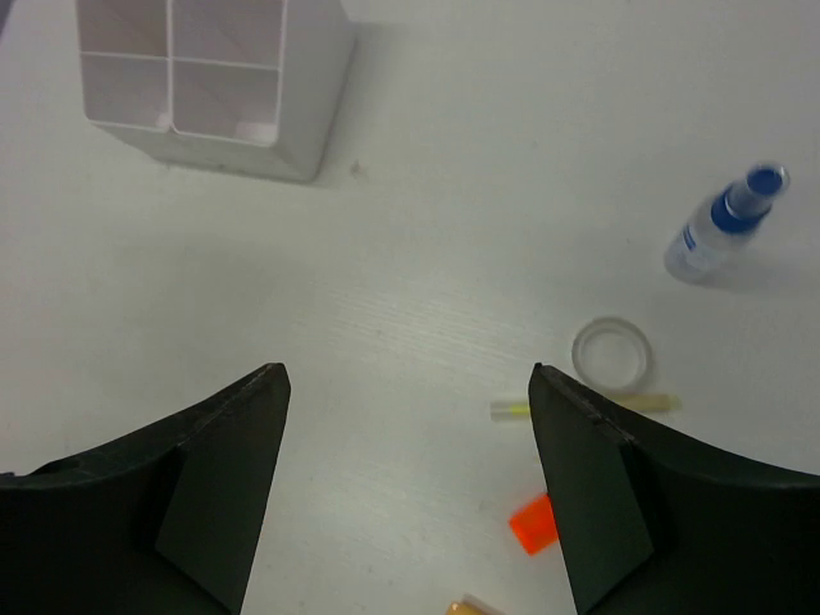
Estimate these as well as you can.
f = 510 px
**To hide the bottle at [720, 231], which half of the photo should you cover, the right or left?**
right

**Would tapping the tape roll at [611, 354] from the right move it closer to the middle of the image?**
yes

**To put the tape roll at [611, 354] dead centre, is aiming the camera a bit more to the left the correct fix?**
no

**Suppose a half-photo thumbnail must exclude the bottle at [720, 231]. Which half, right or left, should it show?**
left

